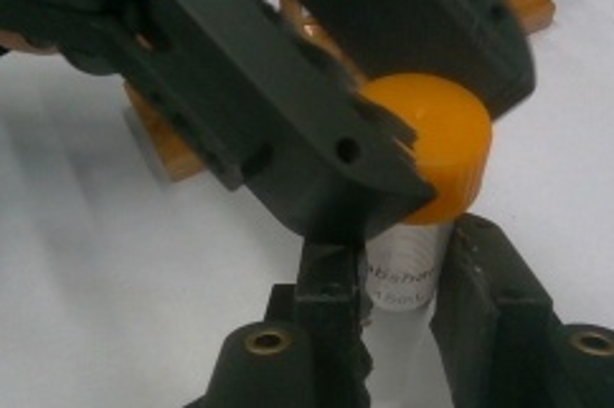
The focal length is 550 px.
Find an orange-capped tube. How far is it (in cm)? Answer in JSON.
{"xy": [432, 105], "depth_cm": 9.6}
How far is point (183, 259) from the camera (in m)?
0.240
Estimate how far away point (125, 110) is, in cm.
29.6
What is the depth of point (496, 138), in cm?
27.9
